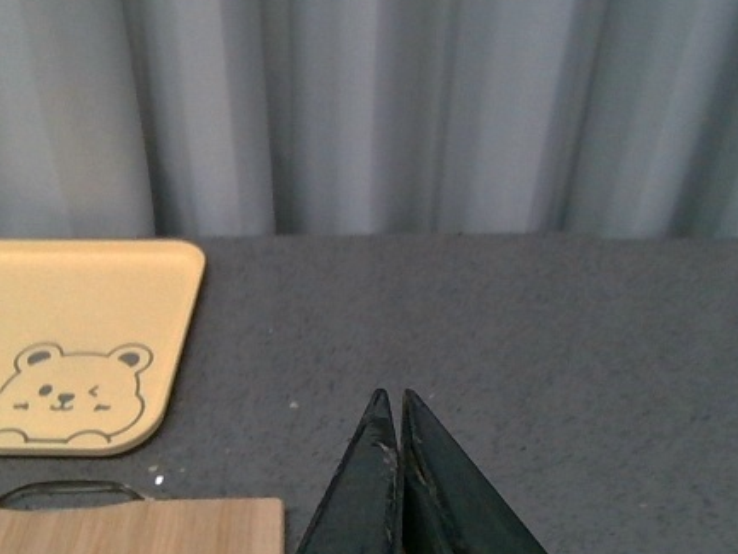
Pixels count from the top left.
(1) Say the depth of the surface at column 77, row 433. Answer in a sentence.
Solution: Its depth is about 409mm.
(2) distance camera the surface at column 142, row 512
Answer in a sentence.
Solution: It's about 350mm away.
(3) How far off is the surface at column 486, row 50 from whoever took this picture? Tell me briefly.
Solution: Around 560mm.
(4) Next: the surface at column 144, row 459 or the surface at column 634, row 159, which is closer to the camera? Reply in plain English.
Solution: The surface at column 144, row 459, by the look of it.
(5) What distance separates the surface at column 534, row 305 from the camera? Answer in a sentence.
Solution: It's 543mm away.
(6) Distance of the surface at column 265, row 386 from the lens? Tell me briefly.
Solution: Around 456mm.
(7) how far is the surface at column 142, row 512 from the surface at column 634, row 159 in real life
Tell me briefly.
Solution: 500mm or so.
